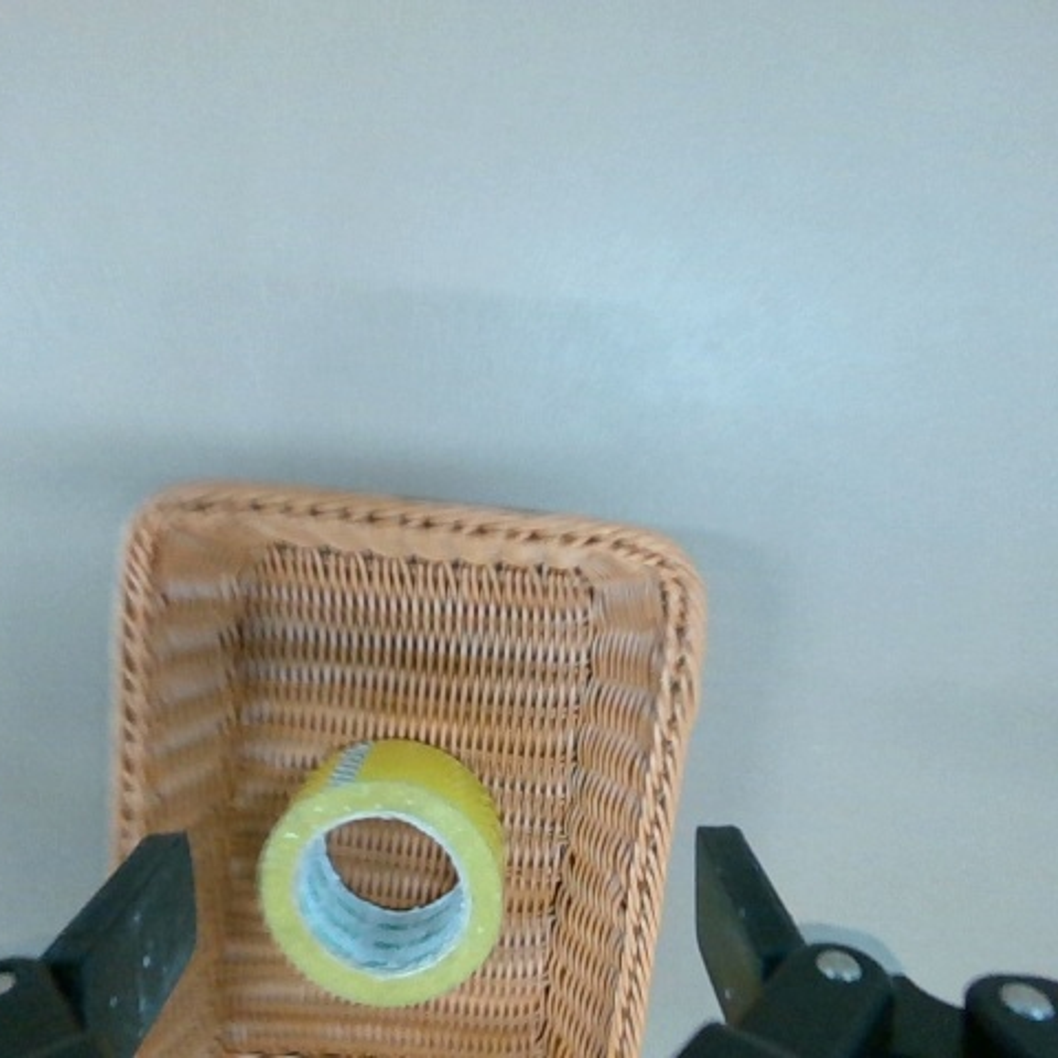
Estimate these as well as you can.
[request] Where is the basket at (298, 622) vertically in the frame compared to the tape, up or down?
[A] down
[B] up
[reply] B
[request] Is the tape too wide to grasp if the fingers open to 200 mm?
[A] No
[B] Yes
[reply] A
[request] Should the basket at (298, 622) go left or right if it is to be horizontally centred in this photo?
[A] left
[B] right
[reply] B
